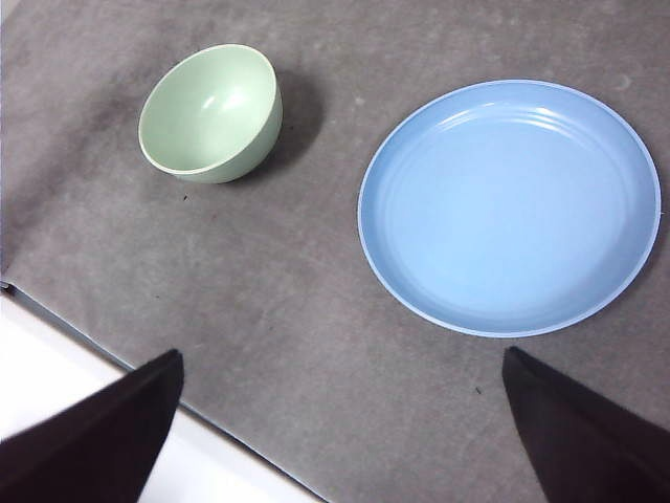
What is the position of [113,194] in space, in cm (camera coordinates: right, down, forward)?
(-23.6, -5.7, 48.6)

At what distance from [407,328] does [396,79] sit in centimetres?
23.1

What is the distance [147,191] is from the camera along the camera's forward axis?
47.4 cm

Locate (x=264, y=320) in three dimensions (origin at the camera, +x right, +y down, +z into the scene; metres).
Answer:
(-0.063, 0.056, 0.378)

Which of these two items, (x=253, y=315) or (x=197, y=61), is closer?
(x=253, y=315)

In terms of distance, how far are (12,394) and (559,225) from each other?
48.4 cm

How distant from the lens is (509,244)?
13.30 inches

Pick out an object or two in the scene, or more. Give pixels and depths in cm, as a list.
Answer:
- plate [509,206]: 34.9 cm
- bowl [210,110]: 46.8 cm

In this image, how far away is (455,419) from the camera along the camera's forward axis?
1.013 feet

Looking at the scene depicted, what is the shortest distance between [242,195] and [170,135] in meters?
0.094

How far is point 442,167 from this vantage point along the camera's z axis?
0.378m

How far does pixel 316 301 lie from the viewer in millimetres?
371

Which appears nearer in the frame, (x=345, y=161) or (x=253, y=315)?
(x=253, y=315)

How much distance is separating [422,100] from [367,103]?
1.96 inches

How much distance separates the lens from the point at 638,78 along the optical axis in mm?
361

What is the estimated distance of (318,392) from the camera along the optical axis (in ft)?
1.125

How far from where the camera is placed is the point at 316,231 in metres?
0.396

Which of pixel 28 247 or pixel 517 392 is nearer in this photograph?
pixel 517 392
